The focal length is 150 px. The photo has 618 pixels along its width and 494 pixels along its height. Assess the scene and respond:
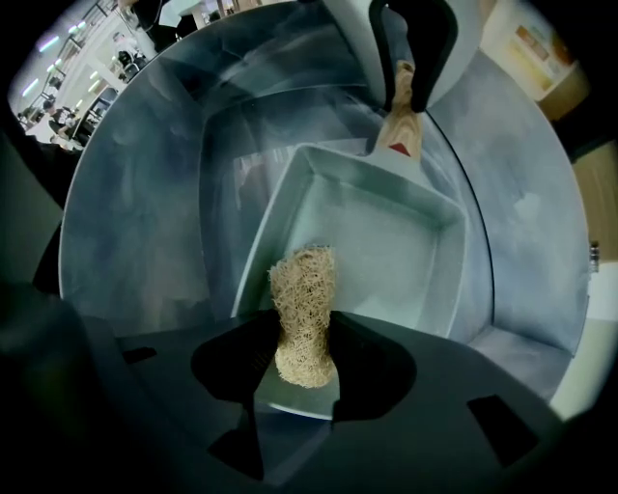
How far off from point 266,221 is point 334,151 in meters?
0.072

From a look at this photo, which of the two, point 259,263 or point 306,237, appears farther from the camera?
point 306,237

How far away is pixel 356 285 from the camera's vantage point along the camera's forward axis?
0.389 ft

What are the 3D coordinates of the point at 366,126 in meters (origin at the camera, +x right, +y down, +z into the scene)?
(0.072, -0.142, 0.143)

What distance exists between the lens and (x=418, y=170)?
94 mm

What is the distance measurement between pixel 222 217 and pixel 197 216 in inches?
1.23

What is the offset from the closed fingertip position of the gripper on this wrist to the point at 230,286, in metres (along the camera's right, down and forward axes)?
(-0.065, -0.013, 0.018)

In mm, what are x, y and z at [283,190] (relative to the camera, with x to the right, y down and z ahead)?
(-17, -38, 101)

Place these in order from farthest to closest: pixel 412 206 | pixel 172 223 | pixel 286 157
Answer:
pixel 286 157
pixel 412 206
pixel 172 223

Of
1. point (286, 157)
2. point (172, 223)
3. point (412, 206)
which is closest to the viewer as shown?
point (172, 223)

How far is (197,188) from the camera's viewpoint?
5.39 inches

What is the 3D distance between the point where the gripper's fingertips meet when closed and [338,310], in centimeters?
3.5

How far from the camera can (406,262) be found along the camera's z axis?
119 millimetres

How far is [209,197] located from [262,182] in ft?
0.204

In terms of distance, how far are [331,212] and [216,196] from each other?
0.120 metres

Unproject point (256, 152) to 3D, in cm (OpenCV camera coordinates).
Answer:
(-5.6, -10.0, 14.1)

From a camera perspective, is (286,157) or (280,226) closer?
(280,226)

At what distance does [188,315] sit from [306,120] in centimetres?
23.5

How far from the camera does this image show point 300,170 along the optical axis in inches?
4.58

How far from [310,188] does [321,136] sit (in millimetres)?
71

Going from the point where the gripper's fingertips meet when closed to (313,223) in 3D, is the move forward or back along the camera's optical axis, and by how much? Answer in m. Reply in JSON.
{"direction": "forward", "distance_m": 0.020}

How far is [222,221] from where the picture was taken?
133 millimetres

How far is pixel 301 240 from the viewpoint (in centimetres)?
12.5

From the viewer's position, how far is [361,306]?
11.6cm

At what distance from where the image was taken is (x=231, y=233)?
0.430 ft

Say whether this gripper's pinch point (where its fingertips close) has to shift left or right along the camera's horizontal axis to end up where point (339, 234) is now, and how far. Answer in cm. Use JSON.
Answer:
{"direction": "right", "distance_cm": 3.5}

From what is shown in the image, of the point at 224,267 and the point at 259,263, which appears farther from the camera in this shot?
the point at 224,267
